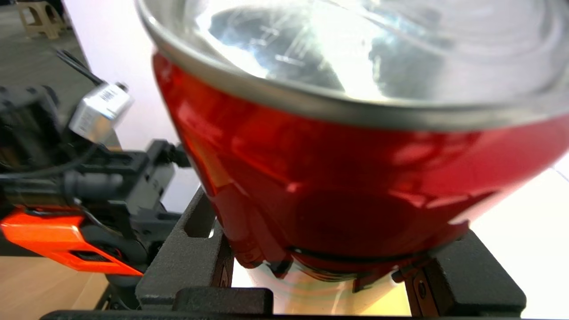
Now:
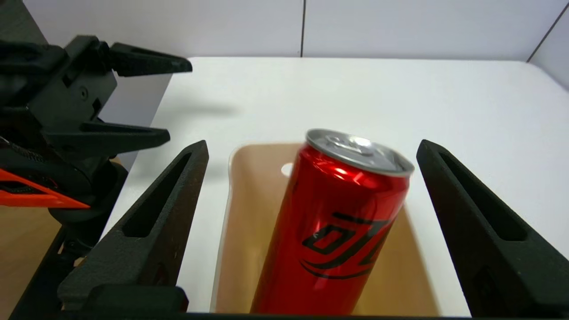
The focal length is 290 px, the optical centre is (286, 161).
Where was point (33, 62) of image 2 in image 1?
[128, 166]
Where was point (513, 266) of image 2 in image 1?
on the gripper
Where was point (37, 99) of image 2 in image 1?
[130, 195]
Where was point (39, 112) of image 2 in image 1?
[130, 204]
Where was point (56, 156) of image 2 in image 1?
[133, 236]
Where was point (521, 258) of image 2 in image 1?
on the gripper
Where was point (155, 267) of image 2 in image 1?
on the gripper
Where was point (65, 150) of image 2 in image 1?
[144, 233]
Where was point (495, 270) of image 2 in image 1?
on the gripper
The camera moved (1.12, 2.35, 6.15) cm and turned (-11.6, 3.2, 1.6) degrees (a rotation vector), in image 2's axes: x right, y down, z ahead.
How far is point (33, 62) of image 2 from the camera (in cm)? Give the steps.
Same point in image 1: (128, 166)
Lens distortion: small
With the camera's turn undone = (128, 166) rotated by (11.6, -3.2, -1.6) degrees = (103, 111)
Disparity in x = 103 - 33 = 70 px
Pixels from centre = 103 - 286 = -183 px
Depth = (focal length × move right - pixels from centre × move ahead) / disparity = (290 × 1.12 - (-183) × 6.15) / 70 = (324.8 - (-1125.45)) / 70 = 1450.25 / 70 = 20.7 cm
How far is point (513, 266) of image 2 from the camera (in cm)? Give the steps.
Same point in image 1: it moves with the camera, so can't triangulate
Depth ≈ 6.5 cm
